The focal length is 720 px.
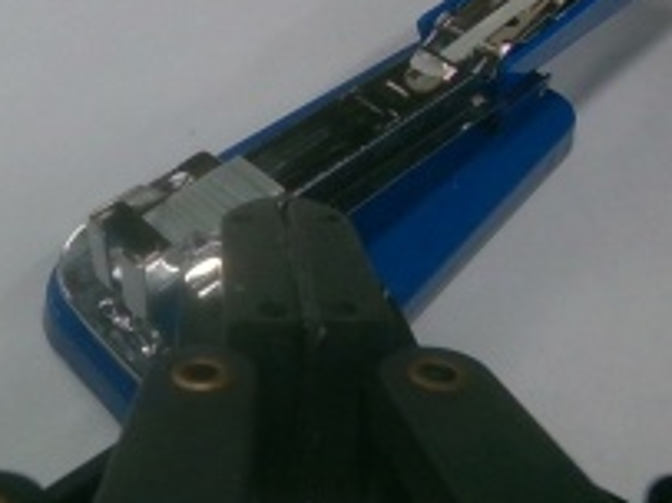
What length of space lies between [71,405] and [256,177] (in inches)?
2.26

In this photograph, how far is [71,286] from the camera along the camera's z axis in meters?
0.129

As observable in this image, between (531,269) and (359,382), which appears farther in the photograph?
(531,269)

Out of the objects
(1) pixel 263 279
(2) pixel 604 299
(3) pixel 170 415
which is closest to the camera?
(3) pixel 170 415

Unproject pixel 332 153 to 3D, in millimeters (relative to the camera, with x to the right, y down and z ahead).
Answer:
(-1, -19, 140)

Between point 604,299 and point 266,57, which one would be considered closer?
point 604,299

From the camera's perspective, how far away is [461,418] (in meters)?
0.070

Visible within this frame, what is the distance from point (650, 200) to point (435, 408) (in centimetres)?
13.5

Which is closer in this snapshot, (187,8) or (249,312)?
(249,312)

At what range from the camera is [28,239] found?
155mm

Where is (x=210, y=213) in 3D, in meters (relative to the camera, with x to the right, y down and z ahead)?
(-0.018, -0.005, 0.102)

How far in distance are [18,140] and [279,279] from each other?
0.119 meters

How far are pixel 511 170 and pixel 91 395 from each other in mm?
106

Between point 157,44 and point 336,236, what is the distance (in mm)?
135

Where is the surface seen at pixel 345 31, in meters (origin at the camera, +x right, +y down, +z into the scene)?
(0.002, -0.067, 0.219)

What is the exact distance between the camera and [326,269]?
9.0 centimetres

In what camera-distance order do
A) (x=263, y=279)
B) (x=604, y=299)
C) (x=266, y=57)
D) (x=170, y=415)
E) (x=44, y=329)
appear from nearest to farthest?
(x=170, y=415) → (x=263, y=279) → (x=44, y=329) → (x=604, y=299) → (x=266, y=57)

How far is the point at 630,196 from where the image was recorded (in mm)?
186

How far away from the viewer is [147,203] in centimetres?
11.3

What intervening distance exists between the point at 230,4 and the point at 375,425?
0.178 metres

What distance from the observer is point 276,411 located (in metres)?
0.081

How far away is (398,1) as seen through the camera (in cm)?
23.3

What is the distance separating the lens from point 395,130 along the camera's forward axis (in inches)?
5.80
